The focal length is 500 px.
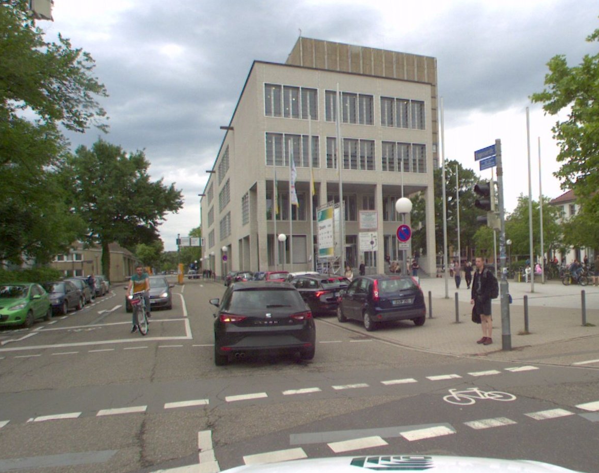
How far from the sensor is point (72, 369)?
9275 millimetres

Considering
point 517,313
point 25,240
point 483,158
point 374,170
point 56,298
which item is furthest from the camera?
point 374,170

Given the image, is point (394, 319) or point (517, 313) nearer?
point (394, 319)

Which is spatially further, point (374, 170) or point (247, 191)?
point (247, 191)

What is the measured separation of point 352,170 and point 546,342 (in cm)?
3801

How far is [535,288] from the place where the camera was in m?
28.6

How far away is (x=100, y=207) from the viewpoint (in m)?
65.8

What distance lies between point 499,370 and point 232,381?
397cm

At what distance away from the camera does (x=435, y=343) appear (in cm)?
993

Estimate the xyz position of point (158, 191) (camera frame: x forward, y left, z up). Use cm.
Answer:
(6732, 1687, 550)

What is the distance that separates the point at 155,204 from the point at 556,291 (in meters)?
53.9

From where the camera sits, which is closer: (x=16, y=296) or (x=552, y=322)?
(x=552, y=322)

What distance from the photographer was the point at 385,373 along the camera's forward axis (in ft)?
23.7

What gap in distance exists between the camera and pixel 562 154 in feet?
50.5

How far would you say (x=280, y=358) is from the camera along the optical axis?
30.0 feet

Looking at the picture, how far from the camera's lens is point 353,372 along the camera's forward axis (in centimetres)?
753

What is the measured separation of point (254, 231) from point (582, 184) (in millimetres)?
37104

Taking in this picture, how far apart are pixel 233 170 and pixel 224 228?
48.5 ft

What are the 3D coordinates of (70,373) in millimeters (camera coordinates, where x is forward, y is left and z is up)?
(8883, 3668, -2247)

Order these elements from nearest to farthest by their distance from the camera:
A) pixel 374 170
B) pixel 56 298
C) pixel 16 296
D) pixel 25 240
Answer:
pixel 16 296, pixel 56 298, pixel 25 240, pixel 374 170

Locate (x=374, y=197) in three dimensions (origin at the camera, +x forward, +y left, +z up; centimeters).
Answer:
(5258, -836, 408)

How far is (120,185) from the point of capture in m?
67.7

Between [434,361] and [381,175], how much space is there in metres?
39.7
